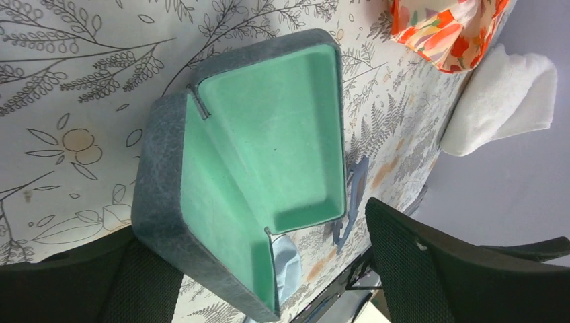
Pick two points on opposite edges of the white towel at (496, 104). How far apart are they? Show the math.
Actual span ~ 18.9 cm
Edge pixels: (464, 90), (549, 128)
Span in the image = sqrt((549 - 464)**2 + (128 - 90)**2) = 93 px
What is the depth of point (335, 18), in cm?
19.0
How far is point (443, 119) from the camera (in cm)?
57.7
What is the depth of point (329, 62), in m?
0.123
